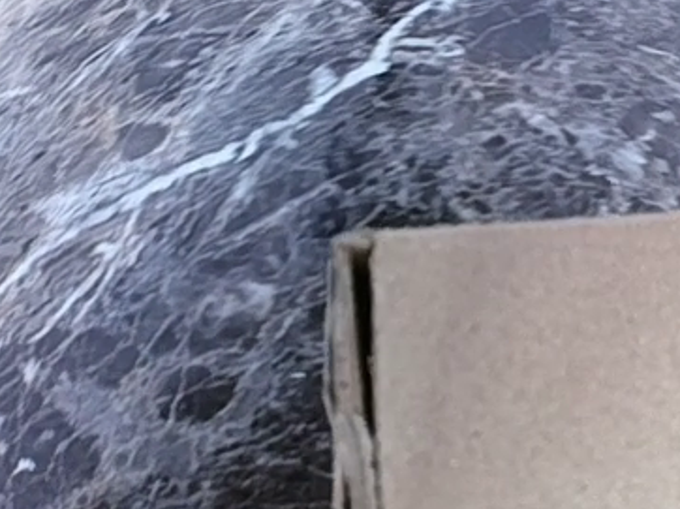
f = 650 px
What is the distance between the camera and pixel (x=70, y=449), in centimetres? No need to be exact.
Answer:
~14 cm
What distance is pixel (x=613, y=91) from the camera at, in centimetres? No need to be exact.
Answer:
~18 cm
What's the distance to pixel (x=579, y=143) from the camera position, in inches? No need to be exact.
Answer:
~7 in
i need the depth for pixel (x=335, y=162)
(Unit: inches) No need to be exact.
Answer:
~7 in
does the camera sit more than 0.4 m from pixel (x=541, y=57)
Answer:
no
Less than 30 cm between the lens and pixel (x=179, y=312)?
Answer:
yes
